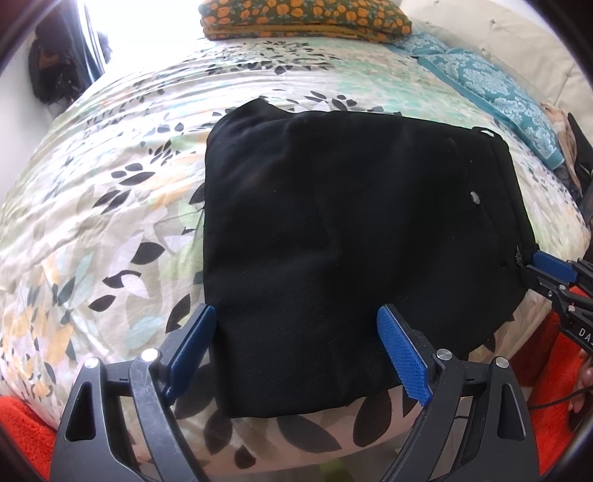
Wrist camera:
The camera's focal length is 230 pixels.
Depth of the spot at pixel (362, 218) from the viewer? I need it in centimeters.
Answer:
The estimated depth of the spot at pixel (362, 218) from the camera is 14.2 centimeters.
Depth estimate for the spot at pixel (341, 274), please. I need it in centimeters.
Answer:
In camera coordinates, the spot at pixel (341, 274) has a depth of 12.6 centimeters.
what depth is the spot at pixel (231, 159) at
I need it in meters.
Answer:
The camera is separated from the spot at pixel (231, 159) by 0.167 meters.
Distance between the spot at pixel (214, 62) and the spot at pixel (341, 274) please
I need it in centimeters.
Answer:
The distance from the spot at pixel (214, 62) to the spot at pixel (341, 274) is 61.6 centimeters.
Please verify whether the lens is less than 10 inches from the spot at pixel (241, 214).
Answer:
Yes.
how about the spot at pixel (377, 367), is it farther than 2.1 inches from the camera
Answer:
Yes.
